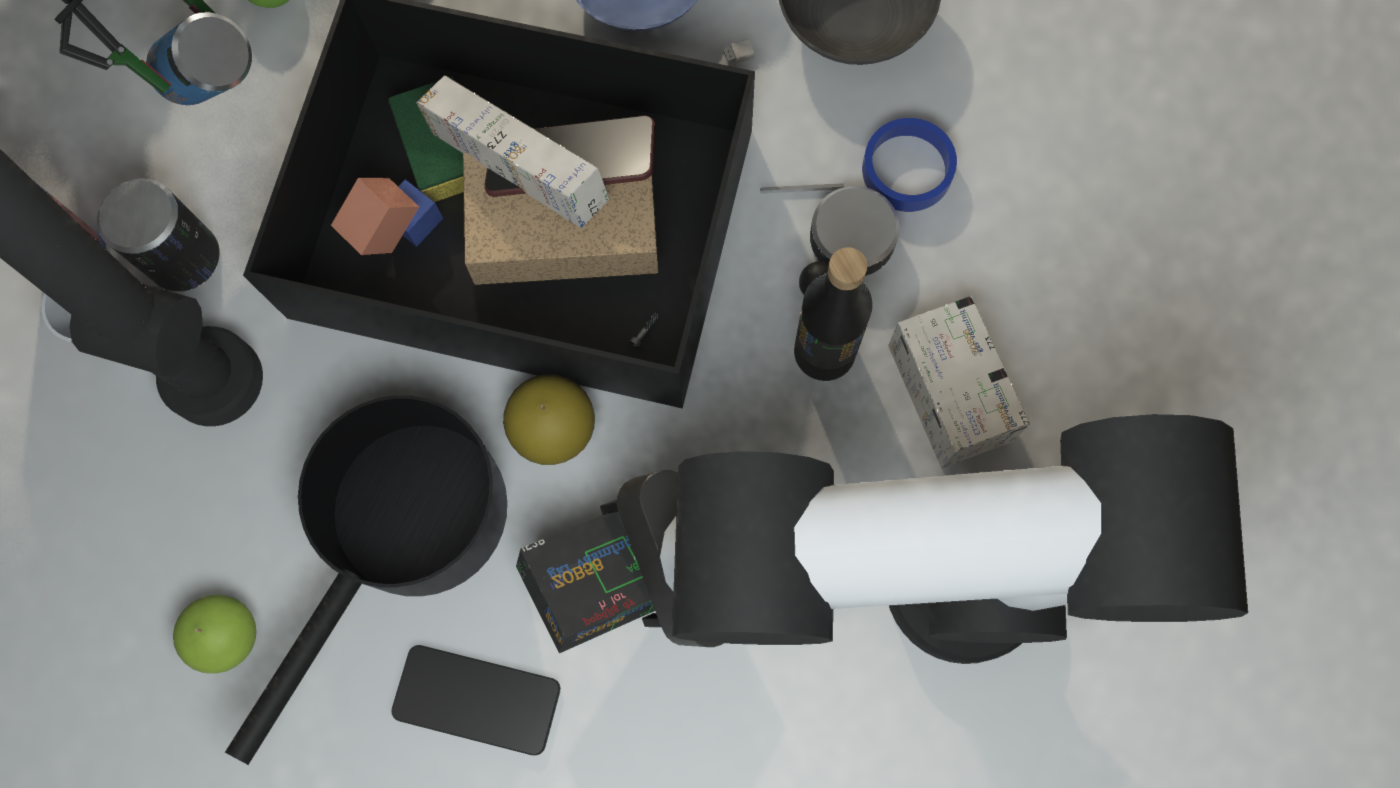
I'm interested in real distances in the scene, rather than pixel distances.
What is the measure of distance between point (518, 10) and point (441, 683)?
692 millimetres

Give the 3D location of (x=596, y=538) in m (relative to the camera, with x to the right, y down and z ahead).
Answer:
(-0.089, 0.124, 1.082)

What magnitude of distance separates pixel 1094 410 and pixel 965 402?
0.155 meters

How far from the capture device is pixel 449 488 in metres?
1.192

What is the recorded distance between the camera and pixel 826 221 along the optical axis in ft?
4.018

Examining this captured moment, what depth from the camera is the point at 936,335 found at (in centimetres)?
115.3

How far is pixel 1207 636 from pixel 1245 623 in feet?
0.123

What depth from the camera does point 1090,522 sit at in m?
0.784

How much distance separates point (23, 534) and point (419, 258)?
17.76 inches

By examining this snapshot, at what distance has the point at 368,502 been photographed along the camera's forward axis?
1190 millimetres

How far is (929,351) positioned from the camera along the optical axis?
1149 millimetres

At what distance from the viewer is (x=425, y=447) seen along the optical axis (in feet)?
3.947

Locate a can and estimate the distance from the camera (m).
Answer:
(855, 226), 1.223 m

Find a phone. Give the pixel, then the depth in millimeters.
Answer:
(476,700), 1137 millimeters

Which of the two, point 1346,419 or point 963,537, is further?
point 1346,419

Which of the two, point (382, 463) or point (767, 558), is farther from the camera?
point (382, 463)

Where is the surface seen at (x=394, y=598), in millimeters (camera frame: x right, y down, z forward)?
(-282, 189, 1170)

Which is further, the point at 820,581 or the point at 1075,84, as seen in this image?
the point at 1075,84

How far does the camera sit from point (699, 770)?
1126 mm
